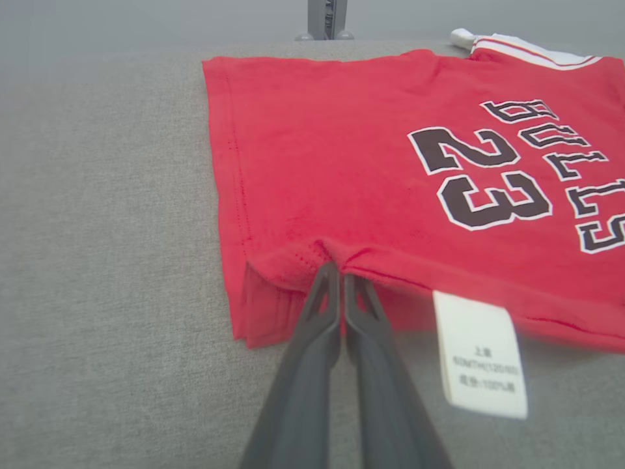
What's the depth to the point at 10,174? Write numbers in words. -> twenty-two centimetres
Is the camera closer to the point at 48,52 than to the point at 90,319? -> no
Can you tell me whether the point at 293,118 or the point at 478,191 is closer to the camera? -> the point at 478,191
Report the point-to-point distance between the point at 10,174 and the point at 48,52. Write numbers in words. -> fifty centimetres
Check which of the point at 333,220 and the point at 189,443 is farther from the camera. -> the point at 333,220
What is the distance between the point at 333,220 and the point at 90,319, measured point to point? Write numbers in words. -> fourteen centimetres
